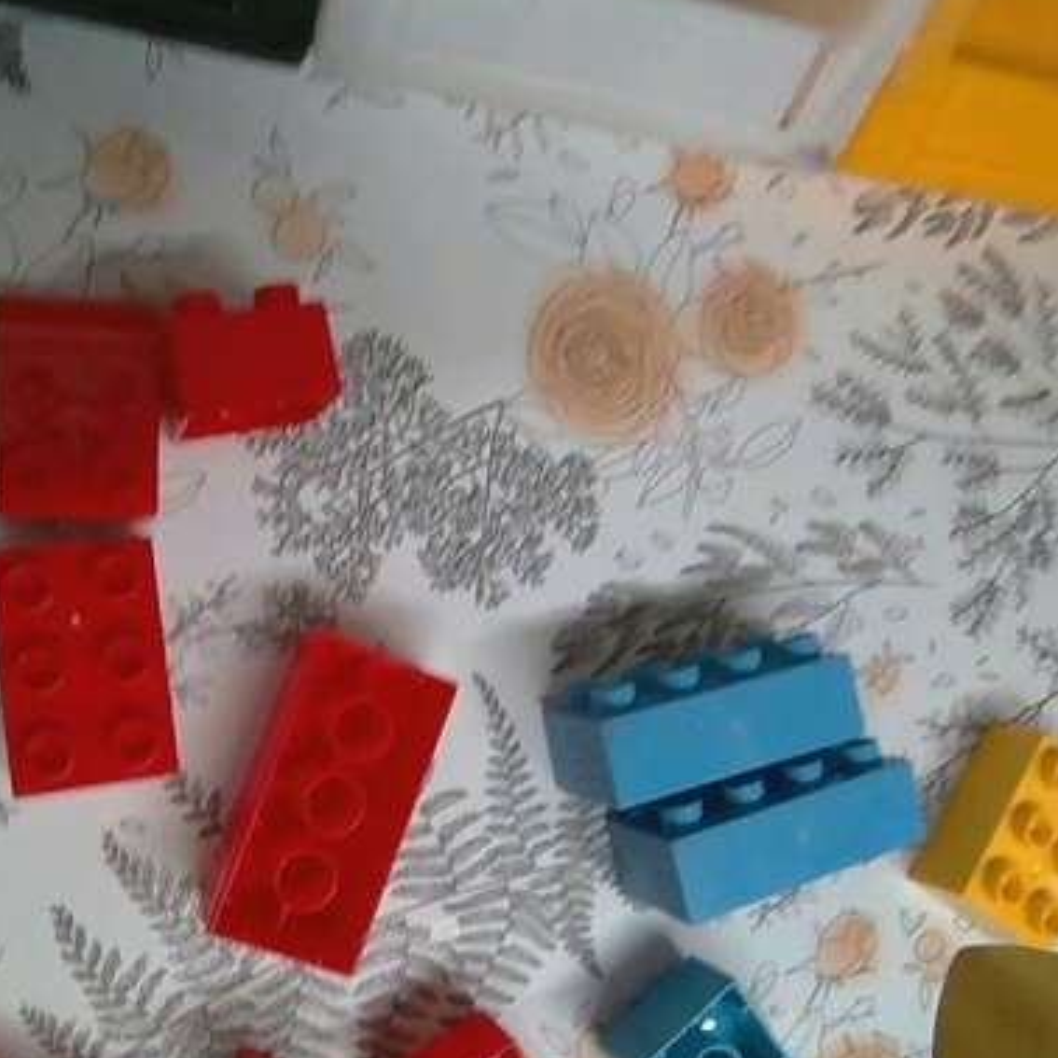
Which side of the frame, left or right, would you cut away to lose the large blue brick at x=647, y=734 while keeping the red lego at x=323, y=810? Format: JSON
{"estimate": "right"}

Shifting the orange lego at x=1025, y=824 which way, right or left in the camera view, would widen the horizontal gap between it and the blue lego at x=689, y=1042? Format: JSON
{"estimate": "right"}

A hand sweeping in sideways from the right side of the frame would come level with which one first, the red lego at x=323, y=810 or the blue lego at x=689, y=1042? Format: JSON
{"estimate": "the blue lego"}

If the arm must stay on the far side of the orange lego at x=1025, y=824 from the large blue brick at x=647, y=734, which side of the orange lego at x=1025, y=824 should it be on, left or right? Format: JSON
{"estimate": "right"}

